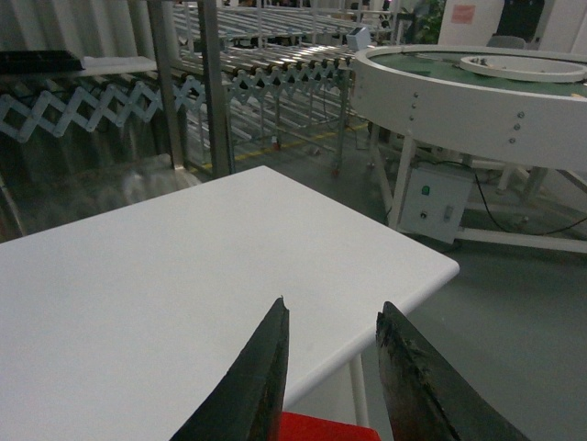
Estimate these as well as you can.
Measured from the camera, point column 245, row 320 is 17 inches away.
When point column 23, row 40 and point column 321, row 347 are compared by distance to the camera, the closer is point column 321, row 347.
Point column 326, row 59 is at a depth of 87 inches.
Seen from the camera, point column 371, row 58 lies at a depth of 84 inches.
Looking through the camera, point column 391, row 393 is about 3 inches away.
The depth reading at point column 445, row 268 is 21 inches.
